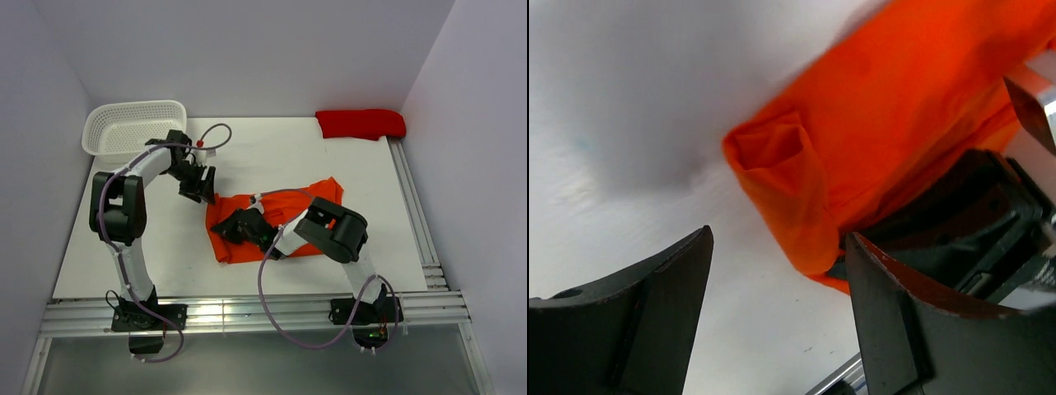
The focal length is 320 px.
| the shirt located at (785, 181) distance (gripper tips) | 2.7 cm |
